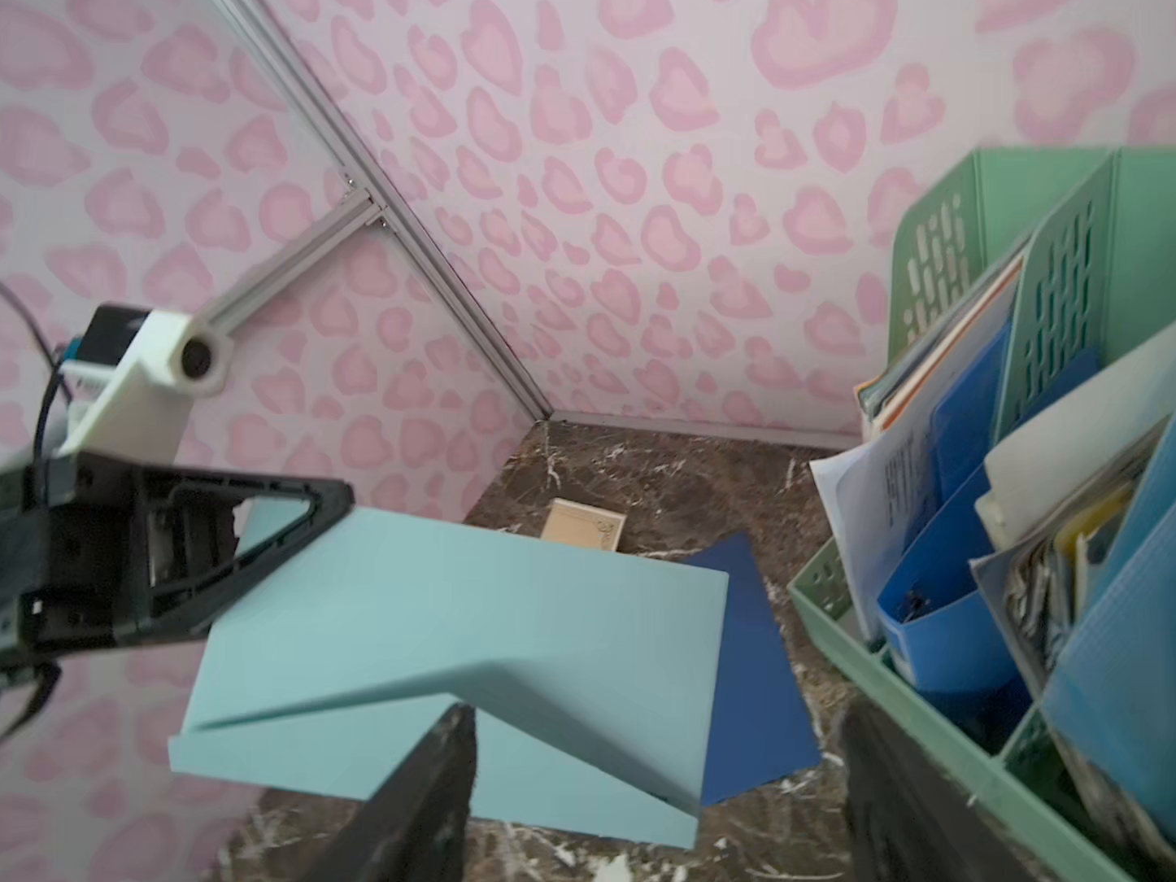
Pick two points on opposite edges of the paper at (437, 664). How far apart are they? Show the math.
Real size ≈ 20.9 cm
Edges: (213, 631), (712, 706)
Apparent size = √((712 - 213)² + (706 - 631)²) = 505 px
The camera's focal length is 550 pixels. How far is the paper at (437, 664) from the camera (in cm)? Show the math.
Depth = focal length · real size / apparent size = 550 · 20.9 / 505 = 22.8 cm
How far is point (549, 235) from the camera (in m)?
0.660
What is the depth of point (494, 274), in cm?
76.8
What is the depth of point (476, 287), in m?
0.812
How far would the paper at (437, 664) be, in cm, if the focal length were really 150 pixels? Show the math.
Depth = focal length · real size / apparent size = 150 · 20.9 / 505 = 6.2 cm
